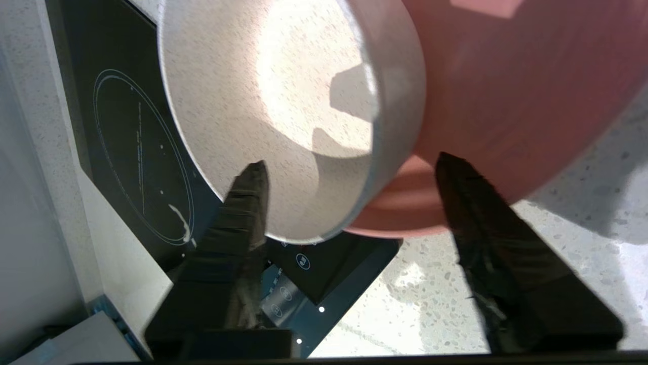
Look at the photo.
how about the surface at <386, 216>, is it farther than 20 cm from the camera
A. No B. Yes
A
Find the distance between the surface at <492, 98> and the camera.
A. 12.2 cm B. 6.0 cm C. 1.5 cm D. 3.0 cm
A
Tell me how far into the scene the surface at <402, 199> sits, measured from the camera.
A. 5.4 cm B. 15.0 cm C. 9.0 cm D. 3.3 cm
B
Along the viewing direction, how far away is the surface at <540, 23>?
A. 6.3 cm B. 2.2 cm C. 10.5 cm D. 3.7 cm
C
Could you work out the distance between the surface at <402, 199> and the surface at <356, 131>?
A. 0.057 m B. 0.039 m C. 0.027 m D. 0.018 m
B
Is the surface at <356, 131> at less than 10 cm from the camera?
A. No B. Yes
A
